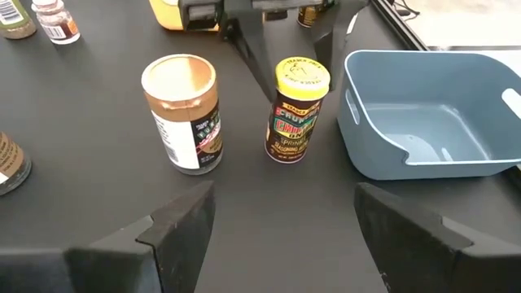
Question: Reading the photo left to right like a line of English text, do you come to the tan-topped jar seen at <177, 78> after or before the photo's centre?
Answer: Before

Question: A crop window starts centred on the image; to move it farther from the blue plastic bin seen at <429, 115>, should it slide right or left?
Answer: Left

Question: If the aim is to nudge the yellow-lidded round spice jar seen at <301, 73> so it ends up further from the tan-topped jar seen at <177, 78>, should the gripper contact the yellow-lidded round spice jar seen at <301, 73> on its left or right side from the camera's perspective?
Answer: Left

